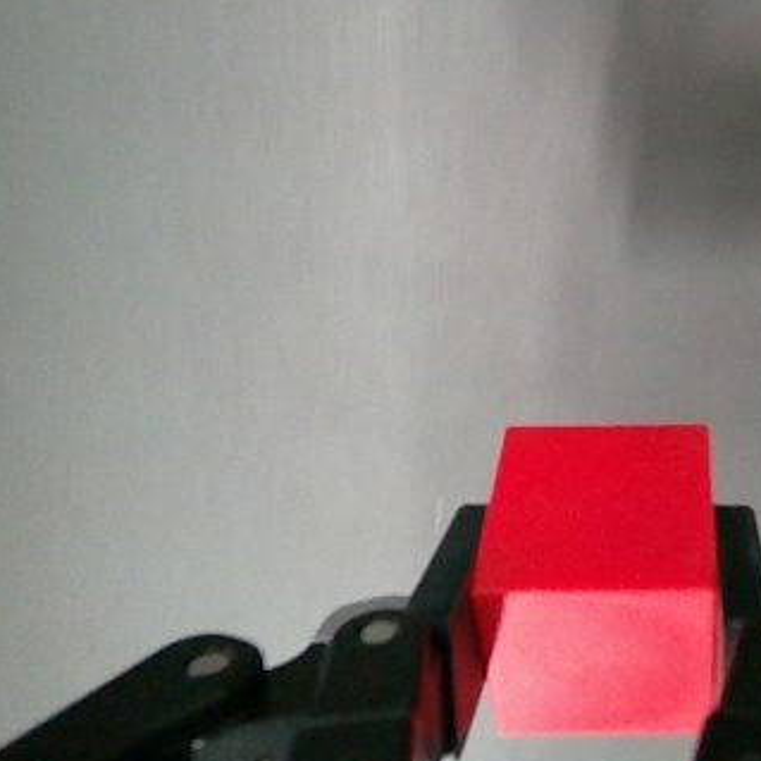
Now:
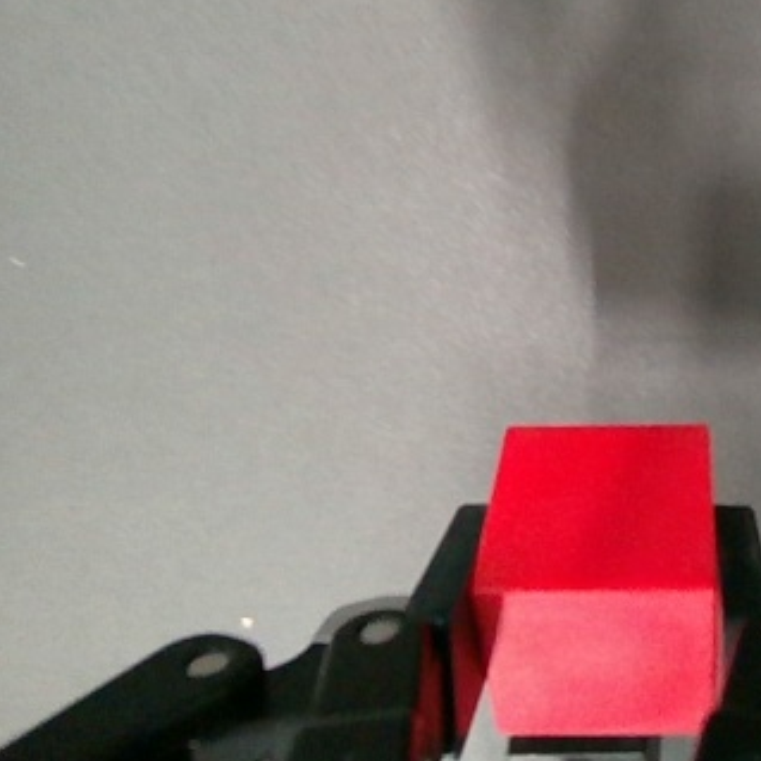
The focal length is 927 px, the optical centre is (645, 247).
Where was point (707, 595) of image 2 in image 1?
on the gripper
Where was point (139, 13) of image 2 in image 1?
hidden
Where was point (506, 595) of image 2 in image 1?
moved
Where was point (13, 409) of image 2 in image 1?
out of view
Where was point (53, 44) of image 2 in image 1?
hidden
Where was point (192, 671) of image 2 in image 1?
on the gripper
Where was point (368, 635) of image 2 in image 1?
on the gripper
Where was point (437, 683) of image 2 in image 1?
on the gripper
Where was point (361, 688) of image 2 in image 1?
on the gripper
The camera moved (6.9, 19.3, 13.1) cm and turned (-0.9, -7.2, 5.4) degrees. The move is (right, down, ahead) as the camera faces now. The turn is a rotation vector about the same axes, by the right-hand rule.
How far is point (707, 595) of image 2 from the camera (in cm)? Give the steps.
Match in image 1: it moves with the camera, so can't triangulate
Depth ≈ 12.4 cm
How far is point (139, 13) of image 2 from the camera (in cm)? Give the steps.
Match in image 1: hidden, so can't triangulate
Depth ≈ 16.5 cm
